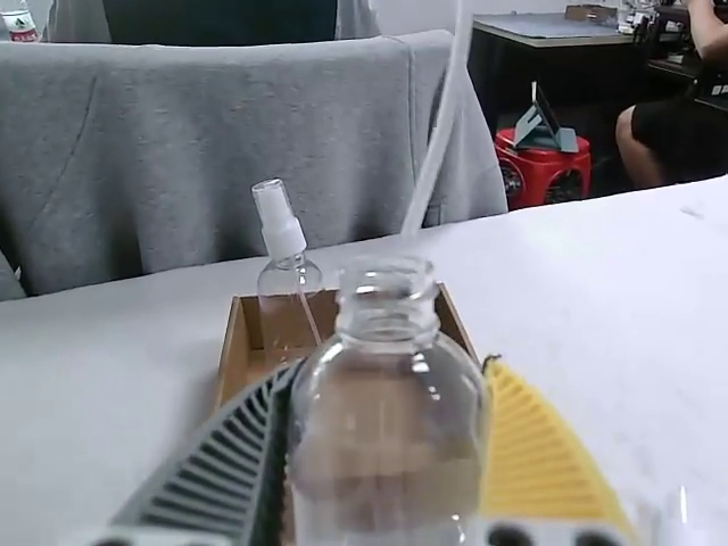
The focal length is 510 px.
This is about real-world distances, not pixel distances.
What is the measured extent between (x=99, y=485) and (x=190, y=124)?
0.272m

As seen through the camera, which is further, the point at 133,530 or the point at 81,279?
the point at 81,279

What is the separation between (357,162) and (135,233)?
21.1 centimetres

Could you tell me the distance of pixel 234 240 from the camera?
1.627 ft

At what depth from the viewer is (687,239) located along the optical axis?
587 millimetres

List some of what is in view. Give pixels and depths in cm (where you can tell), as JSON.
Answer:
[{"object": "bottle", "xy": [387, 387]}, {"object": "box", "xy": [233, 341], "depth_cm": 35.2}]

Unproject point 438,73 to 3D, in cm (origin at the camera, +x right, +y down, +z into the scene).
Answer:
(6.9, -18.8, 47.8)

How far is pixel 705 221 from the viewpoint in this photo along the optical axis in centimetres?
62.8

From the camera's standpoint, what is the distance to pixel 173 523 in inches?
3.06

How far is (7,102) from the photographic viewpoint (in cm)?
39.5

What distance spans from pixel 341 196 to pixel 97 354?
0.824 ft

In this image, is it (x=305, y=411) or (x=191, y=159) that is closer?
(x=305, y=411)

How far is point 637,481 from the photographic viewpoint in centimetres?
31.2

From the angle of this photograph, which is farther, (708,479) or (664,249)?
(664,249)

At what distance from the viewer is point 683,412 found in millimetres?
361

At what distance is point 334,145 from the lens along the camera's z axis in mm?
462

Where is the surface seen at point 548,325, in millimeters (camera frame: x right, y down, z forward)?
(159, 44, 446)

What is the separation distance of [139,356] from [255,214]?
0.525 ft
